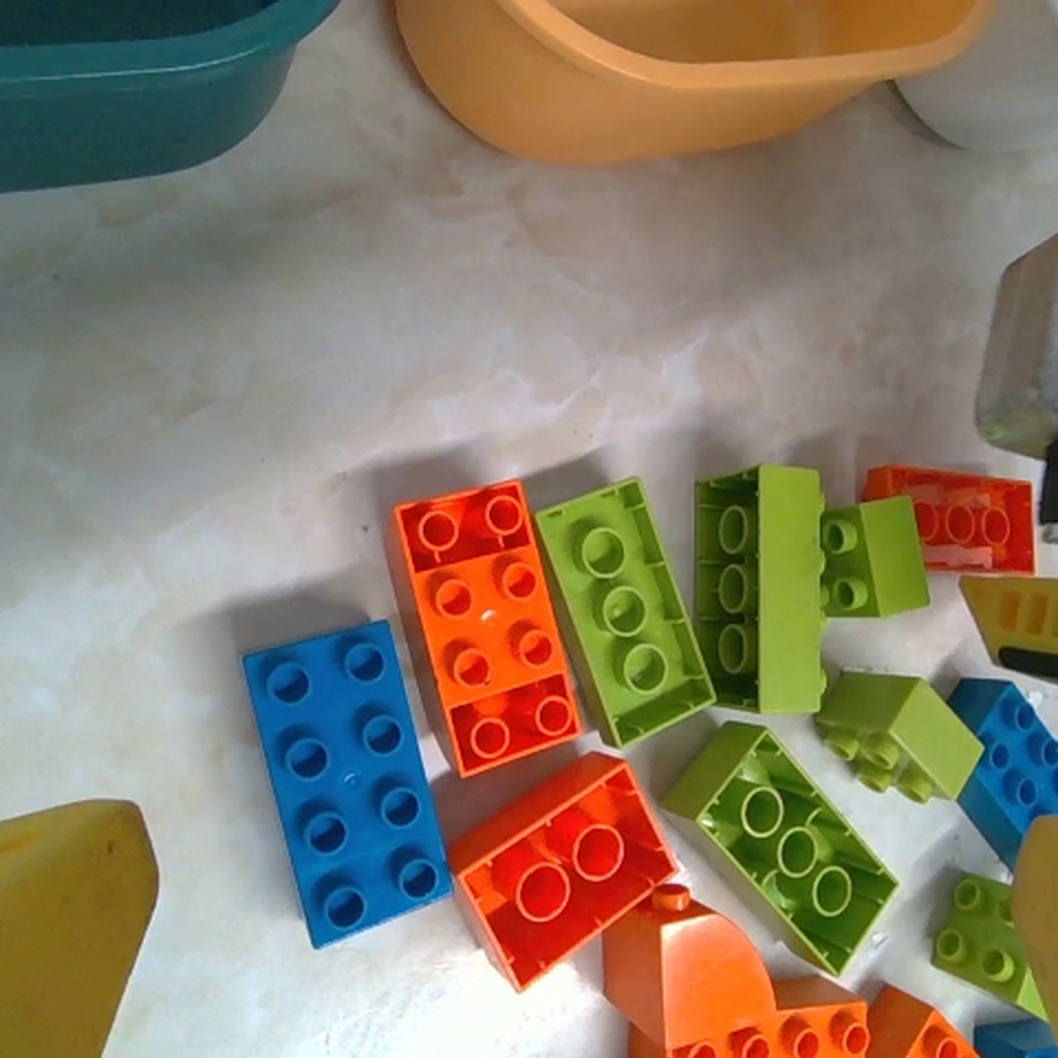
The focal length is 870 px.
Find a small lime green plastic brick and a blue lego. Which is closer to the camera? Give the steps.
Small lime green plastic brick: pixel (889, 726), depth ≈ 23.3 cm
Blue lego: pixel (1026, 781), depth ≈ 26.6 cm
Comparison: 23.3 < 26.6
Closer to the camera: small lime green plastic brick
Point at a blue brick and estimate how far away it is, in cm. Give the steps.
Pixel: (340, 748)
Endpoints: (314, 639), (383, 919)
Size in pixels = √((383 − 314)² + (919 − 639)²) = 288 px
Real size ≈ 6.2 cm
Distance = focal length × real size ÷ size in pixels = 870 × 6.2 ÷ 288 = 18.7 cm
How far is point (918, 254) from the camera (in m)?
0.296
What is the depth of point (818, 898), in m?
0.236
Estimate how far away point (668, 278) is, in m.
0.253
